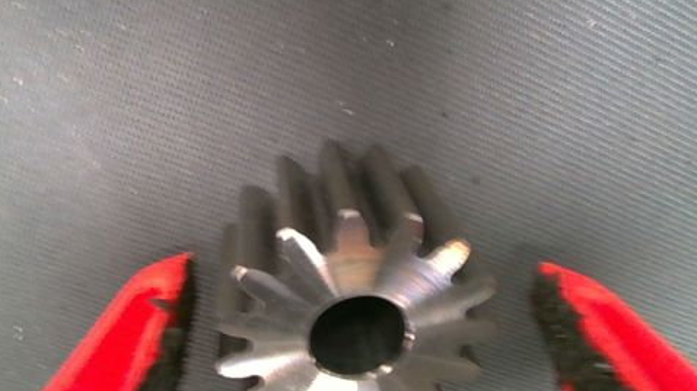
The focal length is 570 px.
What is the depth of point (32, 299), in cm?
10.4
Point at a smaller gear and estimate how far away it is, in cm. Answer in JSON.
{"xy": [355, 285], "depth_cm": 7.8}
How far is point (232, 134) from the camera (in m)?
0.096
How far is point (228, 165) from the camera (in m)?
0.098
